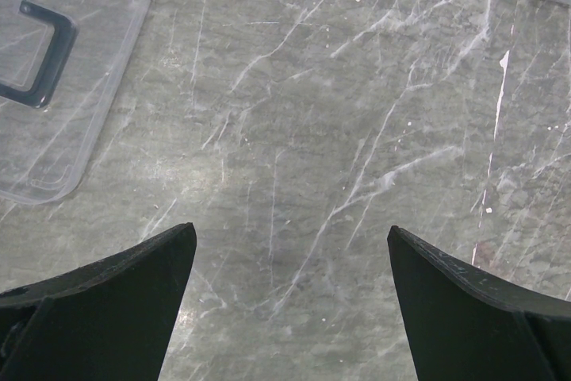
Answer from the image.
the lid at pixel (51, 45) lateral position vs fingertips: left by 20 centimeters
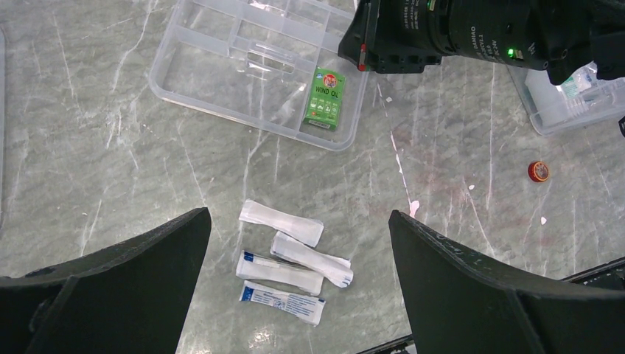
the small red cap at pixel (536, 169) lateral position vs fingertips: right by 28 centimeters
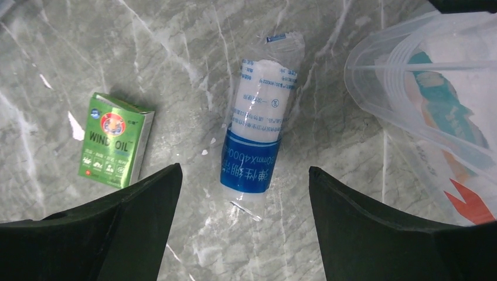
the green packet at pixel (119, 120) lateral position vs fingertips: left by 8 centimeters
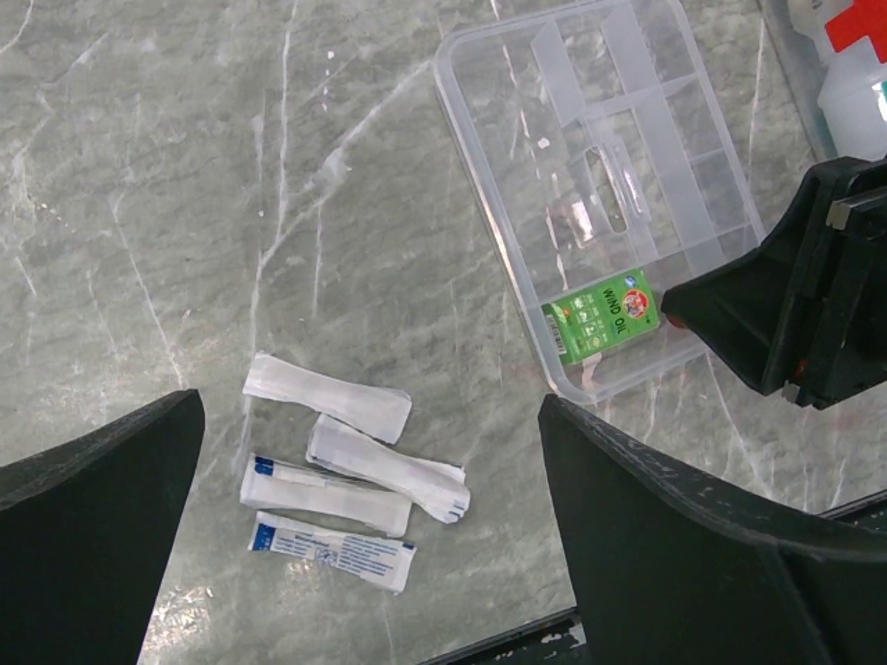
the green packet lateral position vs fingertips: right by 12 centimeters
